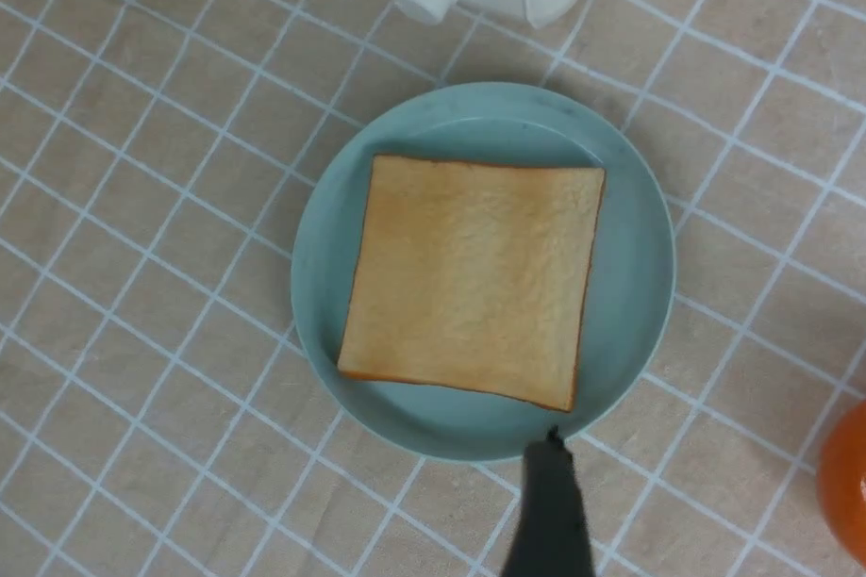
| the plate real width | 187 millimetres |
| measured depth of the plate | 432 millimetres |
